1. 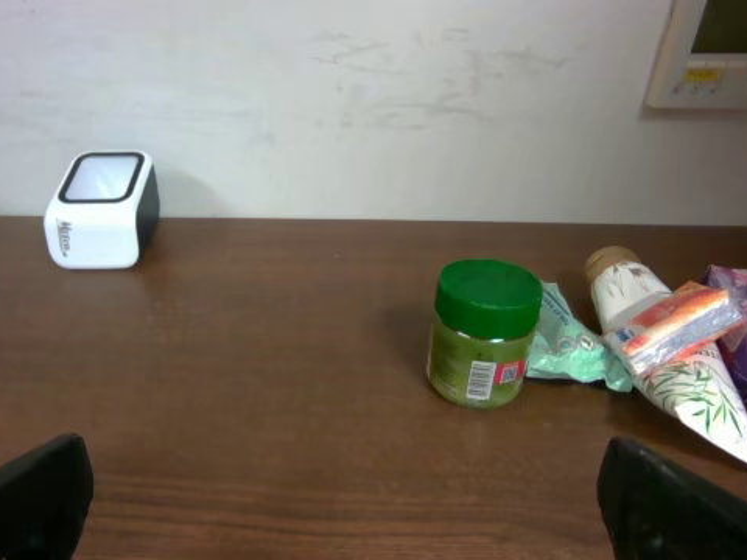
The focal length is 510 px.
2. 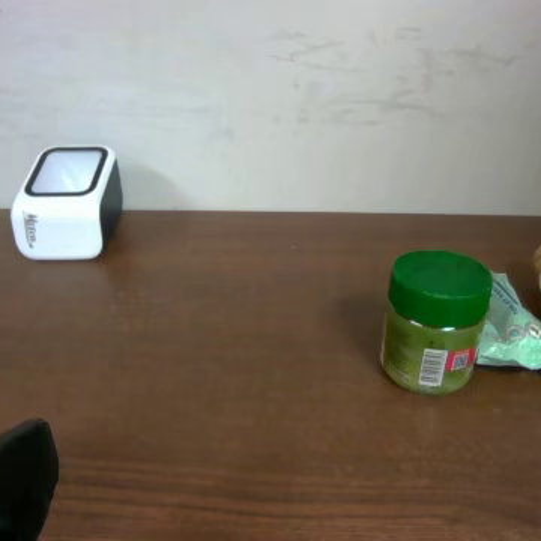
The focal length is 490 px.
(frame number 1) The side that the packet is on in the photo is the right.
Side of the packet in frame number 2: right.
